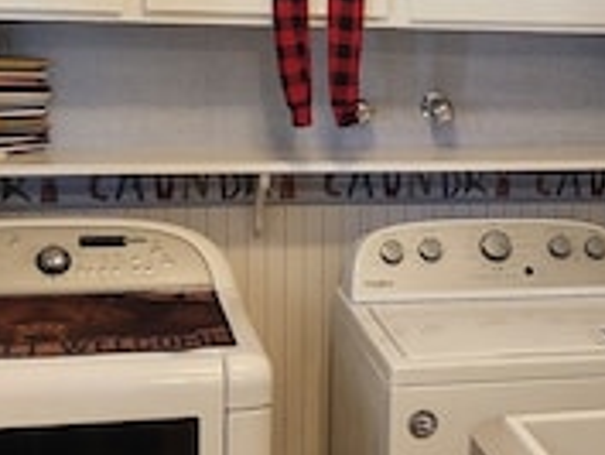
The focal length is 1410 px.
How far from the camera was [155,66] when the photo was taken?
3.07 m

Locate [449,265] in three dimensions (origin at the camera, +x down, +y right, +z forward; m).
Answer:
(0.08, 0.30, 2.93)

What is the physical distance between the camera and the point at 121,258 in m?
2.91

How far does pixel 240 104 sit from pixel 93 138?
1.01 feet

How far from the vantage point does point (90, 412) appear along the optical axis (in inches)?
93.3

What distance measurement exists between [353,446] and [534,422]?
764 millimetres

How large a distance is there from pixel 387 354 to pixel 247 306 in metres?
0.69

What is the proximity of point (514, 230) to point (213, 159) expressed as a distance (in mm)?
649

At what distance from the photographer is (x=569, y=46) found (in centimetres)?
316

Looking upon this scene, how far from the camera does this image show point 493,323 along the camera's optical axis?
2.73 metres

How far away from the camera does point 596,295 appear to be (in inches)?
114

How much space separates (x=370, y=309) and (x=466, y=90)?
0.60 m

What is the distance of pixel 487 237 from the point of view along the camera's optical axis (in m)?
2.96

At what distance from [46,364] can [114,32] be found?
91 centimetres

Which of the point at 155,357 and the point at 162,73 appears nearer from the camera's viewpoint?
the point at 155,357

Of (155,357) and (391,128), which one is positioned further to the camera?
(391,128)

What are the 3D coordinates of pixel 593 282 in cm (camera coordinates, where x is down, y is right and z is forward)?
(12, 61, 294)

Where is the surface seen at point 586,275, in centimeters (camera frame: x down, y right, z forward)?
(10, 60, 295)

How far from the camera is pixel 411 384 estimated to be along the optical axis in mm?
2455

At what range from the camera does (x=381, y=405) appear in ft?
8.34
